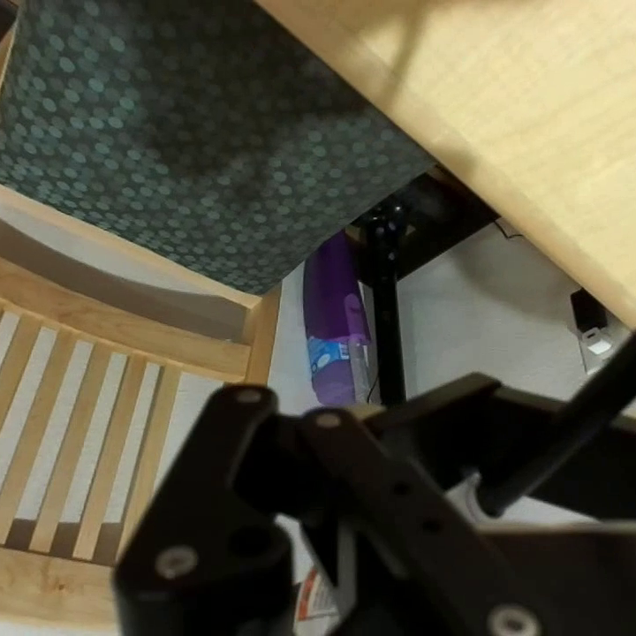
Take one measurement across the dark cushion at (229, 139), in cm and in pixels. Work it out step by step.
Actual span: about 40.7 cm
Endpoints: (14, 43), (374, 204)
Apparent span = sqrt((374 - 14)^2 + (204 - 43)^2) = 394 px
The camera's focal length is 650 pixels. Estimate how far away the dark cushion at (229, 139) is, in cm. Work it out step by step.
Depth = focal length * actual span / apparent span = 650 * 40.7 / 394 = 67.1 cm
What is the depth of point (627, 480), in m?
0.137
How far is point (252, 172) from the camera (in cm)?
73.3
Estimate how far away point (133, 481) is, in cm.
81.9
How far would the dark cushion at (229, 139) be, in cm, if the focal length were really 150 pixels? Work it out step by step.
Depth = focal length * actual span / apparent span = 150 * 40.7 / 394 = 15.5 cm
